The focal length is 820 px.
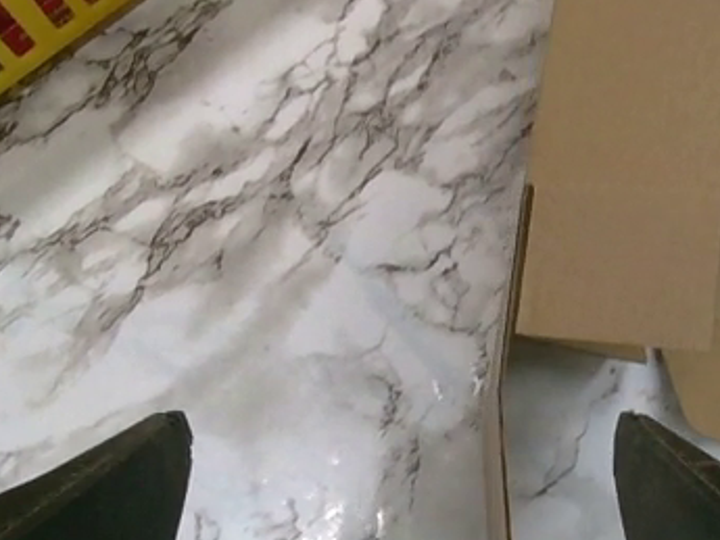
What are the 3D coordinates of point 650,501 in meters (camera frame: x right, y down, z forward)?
(0.044, 0.035, 0.119)

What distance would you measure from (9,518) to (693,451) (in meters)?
0.092

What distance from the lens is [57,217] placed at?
12.65 inches

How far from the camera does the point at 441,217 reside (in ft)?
1.003

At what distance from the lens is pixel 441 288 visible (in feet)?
0.972

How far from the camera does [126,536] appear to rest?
0.119 meters

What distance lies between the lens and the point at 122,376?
0.297m

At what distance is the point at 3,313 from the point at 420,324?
153 millimetres

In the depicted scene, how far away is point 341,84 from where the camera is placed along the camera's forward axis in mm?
329

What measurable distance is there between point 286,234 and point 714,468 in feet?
0.720

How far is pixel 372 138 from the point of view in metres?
0.320

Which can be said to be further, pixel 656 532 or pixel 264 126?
pixel 264 126

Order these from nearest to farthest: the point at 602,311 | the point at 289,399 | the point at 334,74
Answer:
the point at 602,311, the point at 289,399, the point at 334,74

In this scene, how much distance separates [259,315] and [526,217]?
12.5 centimetres

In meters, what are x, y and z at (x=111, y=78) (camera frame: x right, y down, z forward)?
(-0.098, -0.076, 0.340)

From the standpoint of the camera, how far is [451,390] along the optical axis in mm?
283

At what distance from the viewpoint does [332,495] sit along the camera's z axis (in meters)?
0.275

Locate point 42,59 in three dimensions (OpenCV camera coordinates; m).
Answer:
(-0.122, -0.081, 0.334)

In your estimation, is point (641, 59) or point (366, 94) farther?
point (366, 94)

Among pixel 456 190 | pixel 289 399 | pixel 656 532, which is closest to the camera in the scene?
pixel 656 532

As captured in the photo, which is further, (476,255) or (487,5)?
(487,5)

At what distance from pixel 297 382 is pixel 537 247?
0.119 m

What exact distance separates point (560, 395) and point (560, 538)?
0.160 ft
